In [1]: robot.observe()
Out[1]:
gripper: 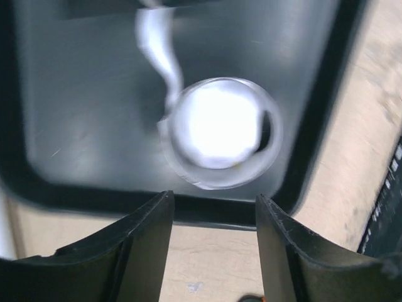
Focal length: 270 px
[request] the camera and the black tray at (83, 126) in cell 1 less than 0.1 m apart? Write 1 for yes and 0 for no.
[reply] 0
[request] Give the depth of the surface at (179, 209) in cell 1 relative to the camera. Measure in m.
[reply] about 0.232 m
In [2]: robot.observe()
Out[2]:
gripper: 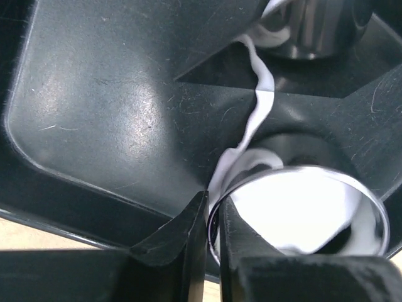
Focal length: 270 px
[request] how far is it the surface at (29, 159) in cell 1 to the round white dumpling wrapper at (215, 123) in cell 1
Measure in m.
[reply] about 0.146 m
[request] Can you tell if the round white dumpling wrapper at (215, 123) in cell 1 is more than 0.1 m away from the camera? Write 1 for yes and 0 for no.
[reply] 1
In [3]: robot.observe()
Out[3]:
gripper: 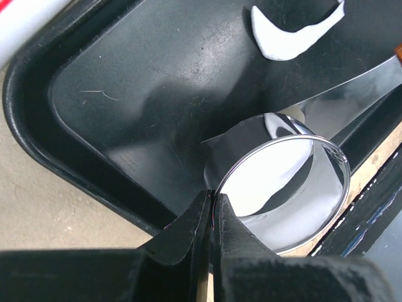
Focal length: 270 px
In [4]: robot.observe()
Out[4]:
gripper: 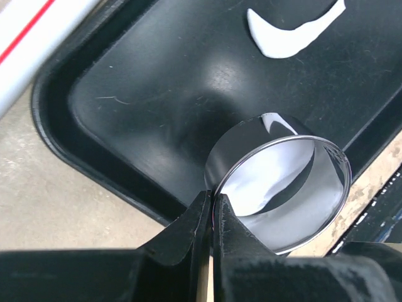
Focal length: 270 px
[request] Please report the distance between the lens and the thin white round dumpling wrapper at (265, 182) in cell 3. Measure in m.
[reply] about 0.157 m
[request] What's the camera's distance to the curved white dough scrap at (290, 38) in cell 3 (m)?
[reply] about 0.187 m
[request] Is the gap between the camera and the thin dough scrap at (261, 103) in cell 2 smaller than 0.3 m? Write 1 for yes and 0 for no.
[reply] 1
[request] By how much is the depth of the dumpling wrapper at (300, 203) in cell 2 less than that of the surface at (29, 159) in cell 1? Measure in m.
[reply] 0.079 m
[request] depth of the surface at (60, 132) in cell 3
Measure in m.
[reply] about 0.150 m
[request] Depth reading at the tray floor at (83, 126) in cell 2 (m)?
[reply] about 0.136 m
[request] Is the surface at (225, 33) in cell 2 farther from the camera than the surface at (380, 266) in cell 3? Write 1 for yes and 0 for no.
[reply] 0
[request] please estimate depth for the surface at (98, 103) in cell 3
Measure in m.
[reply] about 0.156 m
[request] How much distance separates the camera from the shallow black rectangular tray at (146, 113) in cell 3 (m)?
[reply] about 0.170 m
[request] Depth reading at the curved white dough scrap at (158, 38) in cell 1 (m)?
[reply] about 0.195 m
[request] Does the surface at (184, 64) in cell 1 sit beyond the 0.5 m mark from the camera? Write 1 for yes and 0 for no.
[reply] 0
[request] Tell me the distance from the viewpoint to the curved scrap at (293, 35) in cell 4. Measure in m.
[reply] about 0.195 m
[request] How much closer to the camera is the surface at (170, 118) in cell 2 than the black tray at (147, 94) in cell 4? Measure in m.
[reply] 0.046 m
